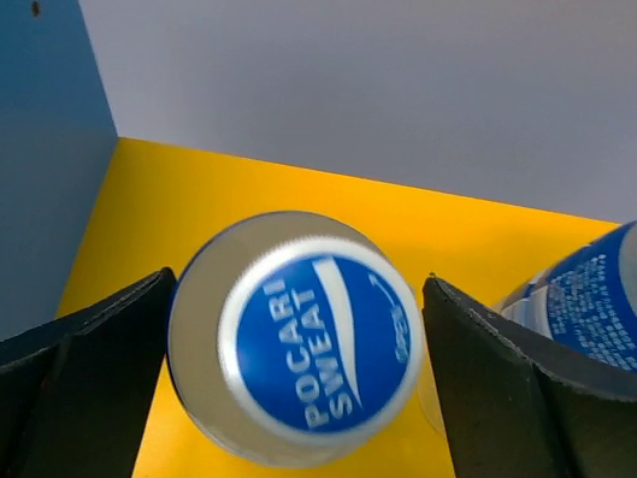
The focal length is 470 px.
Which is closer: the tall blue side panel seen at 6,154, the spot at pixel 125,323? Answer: spot at pixel 125,323
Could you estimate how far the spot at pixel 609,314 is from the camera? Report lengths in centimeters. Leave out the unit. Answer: 13.8
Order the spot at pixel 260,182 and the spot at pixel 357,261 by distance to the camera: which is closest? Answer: spot at pixel 357,261
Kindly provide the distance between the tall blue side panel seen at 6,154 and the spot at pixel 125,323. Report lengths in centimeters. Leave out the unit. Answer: 10.6
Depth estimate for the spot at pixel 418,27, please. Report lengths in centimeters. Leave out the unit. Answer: 34.1
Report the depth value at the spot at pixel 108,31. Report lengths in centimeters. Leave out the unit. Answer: 37.6
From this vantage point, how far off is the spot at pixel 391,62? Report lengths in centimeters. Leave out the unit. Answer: 37.1
